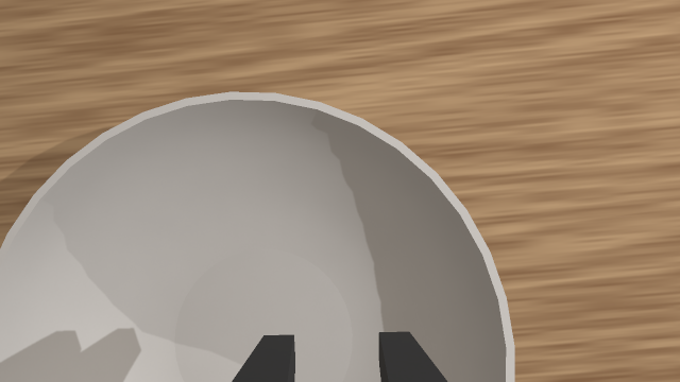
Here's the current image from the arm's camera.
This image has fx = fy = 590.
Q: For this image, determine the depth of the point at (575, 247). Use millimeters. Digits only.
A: 263
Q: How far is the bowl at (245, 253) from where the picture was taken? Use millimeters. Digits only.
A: 265
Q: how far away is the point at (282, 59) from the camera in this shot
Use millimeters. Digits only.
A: 279
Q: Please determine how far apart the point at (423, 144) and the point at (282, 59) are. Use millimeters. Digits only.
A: 78
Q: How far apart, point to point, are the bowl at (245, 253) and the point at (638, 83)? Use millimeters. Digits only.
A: 195
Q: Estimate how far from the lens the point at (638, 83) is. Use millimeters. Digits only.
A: 270
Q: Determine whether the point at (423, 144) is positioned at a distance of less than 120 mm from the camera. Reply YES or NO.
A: NO.
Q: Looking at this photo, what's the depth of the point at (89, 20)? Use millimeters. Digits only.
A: 285
